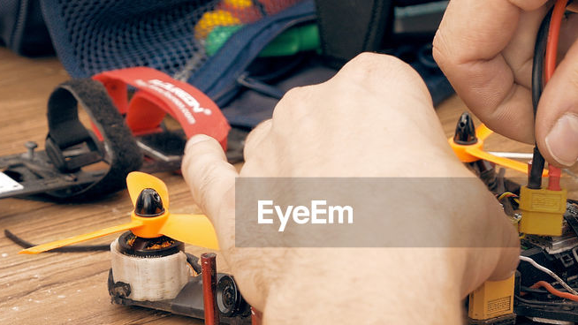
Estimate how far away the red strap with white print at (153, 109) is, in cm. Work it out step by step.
Endpoints: (93, 76), (225, 150)
Actual size ≈ 6.5 cm
Size in pixels = √((225 - 93)² + (150 - 76)²) = 151 px
Focal length ≈ 2380 px
Depth = focal length × actual size / size in pixels = 2380 × 6.5 / 151 = 102.5 cm
